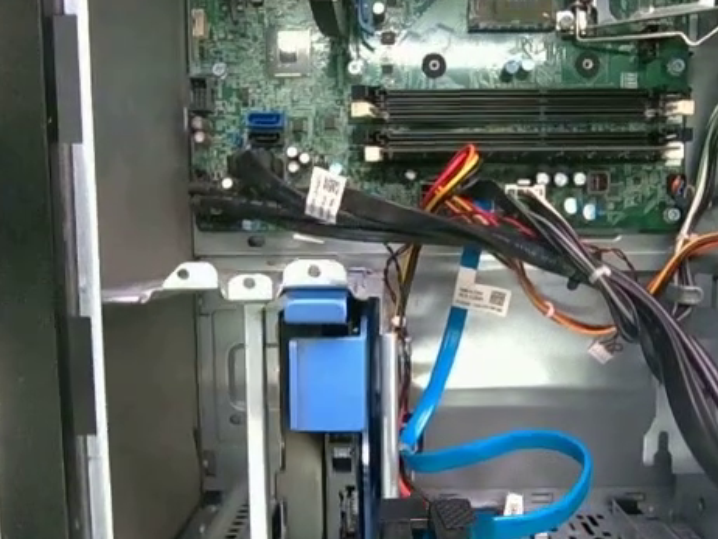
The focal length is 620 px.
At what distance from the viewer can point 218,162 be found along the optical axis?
0.31m

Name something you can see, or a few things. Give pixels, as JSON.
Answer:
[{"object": "blue wire", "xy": [504, 445]}]

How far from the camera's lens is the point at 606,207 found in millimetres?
302

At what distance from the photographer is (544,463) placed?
0.33 m

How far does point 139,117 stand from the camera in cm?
24.2

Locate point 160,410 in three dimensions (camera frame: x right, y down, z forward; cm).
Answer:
(-8.5, 6.1, 26.6)

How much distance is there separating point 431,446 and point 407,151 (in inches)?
6.19

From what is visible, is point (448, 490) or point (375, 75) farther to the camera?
point (448, 490)

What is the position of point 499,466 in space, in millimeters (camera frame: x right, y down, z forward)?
(76, 107, 328)

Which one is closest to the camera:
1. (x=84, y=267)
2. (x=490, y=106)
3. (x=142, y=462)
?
(x=84, y=267)

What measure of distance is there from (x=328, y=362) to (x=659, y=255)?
0.696 ft

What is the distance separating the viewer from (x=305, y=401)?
0.17 meters

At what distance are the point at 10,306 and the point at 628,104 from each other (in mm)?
270

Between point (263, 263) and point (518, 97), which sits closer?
point (518, 97)

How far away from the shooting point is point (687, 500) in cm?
30.0

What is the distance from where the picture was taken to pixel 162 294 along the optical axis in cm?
17.7

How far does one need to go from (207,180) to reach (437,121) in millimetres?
115

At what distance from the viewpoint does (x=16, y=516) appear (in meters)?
0.16
